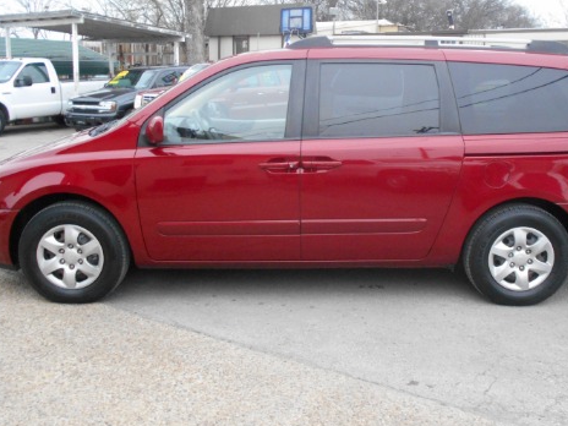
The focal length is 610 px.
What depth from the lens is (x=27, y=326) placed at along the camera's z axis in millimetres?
4042

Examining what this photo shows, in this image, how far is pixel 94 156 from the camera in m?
4.21

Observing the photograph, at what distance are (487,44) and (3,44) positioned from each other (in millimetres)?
29413

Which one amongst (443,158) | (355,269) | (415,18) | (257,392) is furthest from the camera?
(415,18)

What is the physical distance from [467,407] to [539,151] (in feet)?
6.35

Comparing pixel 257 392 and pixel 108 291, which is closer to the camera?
pixel 257 392

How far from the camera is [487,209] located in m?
4.18

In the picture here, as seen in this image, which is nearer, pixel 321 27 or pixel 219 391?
pixel 219 391

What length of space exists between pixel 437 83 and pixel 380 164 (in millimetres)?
726

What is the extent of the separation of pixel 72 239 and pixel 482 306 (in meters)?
2.91

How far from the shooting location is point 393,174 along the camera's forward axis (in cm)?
408

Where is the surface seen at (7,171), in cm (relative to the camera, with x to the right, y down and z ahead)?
(-190, -29, 431)

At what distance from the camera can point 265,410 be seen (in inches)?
119

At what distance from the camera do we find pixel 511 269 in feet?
13.8

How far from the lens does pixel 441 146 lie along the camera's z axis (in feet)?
13.4

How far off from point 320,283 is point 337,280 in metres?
0.15

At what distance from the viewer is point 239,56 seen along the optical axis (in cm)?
432

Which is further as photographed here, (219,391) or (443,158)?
(443,158)

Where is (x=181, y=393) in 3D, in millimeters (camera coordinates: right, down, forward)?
(-520, 922, 3190)

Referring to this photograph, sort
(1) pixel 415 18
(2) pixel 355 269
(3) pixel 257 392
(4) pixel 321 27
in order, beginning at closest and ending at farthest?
(3) pixel 257 392 → (2) pixel 355 269 → (4) pixel 321 27 → (1) pixel 415 18

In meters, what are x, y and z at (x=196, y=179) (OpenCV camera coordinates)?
(-0.59, -0.23, 4.15)

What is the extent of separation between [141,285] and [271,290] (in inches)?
40.0

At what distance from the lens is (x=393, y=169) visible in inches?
160
